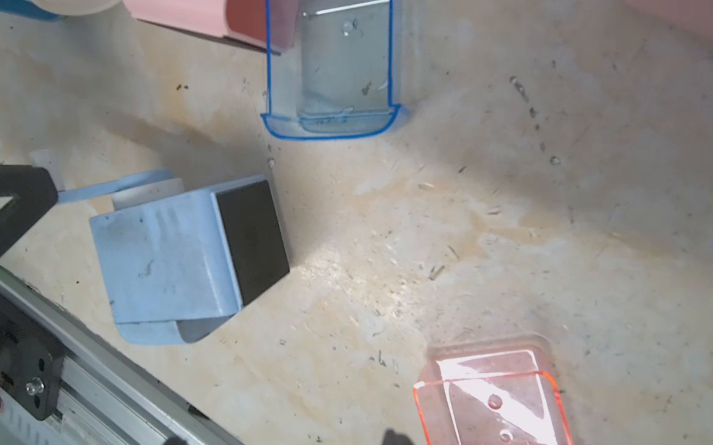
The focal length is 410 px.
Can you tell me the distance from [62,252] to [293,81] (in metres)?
0.204

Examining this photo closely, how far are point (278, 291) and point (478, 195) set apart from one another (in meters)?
0.107

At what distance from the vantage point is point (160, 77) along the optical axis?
20.6cm

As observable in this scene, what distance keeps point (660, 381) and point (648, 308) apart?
2.7 centimetres

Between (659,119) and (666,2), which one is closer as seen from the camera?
(666,2)

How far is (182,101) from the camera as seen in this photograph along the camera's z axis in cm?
20.5

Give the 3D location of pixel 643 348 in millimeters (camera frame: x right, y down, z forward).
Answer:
(104, 43, 174)

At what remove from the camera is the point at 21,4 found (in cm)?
19.1

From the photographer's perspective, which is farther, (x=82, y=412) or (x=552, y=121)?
(x=82, y=412)

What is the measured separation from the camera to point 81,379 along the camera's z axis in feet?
0.892

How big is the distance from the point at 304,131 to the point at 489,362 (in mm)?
125

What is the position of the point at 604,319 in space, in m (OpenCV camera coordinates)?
(0.092, 0.034, 0.175)

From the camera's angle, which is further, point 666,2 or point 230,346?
point 230,346

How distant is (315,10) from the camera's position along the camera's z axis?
17.5 centimetres

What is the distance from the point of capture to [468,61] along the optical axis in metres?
0.167

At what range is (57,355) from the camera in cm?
26.8

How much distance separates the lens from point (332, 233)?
0.651 ft
